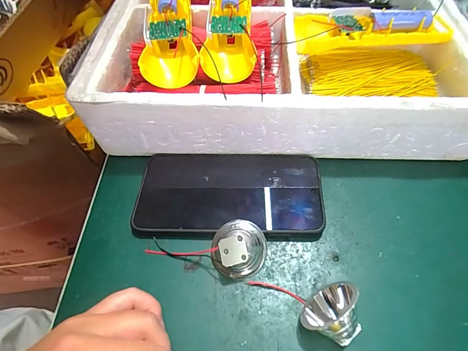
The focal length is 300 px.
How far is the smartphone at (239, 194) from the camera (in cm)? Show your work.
Edges: (138, 194), (322, 196)
Real size across the line of sight ~ 17.2 cm
Apparent size = sqrt((322 - 138)**2 + (196 - 194)**2) = 184 px
Distance from the camera = focal length * real size / apparent size = 300 * 17.2 / 184 = 28.0 cm
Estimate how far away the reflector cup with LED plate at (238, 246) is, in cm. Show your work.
Edges: (238, 219), (238, 279)
Real size across the line of sight ~ 4.7 cm
Apparent size = 279 - 219 = 60 px
Distance from the camera = focal length * real size / apparent size = 300 * 4.7 / 60 = 23.5 cm
